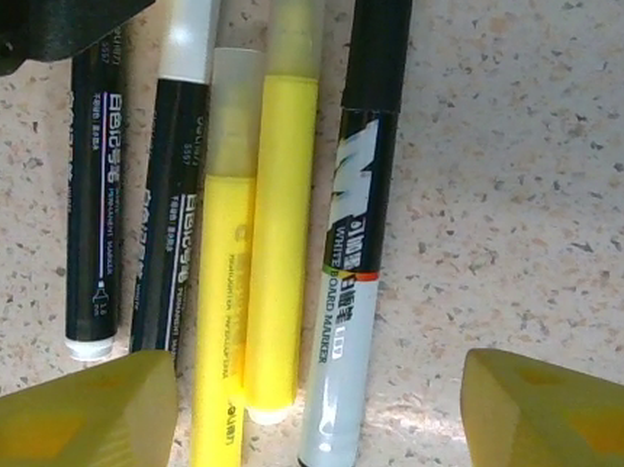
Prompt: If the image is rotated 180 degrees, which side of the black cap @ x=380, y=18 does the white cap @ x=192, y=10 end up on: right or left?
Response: right

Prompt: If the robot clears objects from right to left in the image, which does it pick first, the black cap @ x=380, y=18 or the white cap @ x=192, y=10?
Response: the black cap

